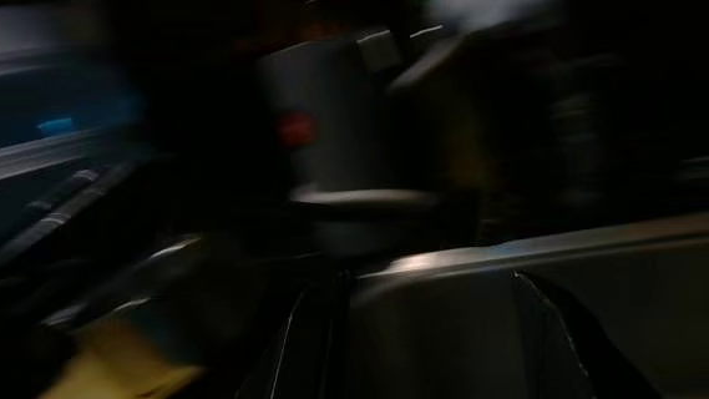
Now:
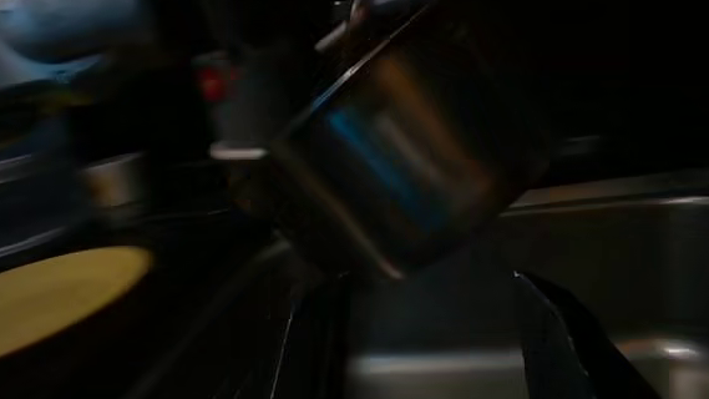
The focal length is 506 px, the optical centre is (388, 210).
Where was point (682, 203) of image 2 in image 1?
out of view
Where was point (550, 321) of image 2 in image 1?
on the gripper
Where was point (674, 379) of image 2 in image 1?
out of view
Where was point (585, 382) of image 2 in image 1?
on the gripper
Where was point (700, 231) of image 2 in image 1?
out of view
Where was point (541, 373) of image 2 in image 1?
on the gripper
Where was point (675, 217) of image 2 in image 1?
out of view
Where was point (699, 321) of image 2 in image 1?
out of view
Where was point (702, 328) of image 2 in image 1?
out of view
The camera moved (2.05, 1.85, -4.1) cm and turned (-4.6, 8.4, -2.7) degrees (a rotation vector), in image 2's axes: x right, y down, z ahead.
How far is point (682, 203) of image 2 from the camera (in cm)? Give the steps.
Same point in image 1: out of view, so can't triangulate
Depth by eye: about 46.9 cm
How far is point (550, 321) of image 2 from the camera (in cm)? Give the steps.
Same point in image 1: it moves with the camera, so can't triangulate
Depth by eye: about 8.9 cm
